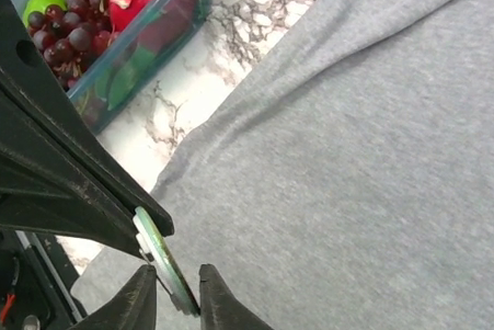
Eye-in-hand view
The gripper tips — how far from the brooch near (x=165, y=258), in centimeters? 0.9
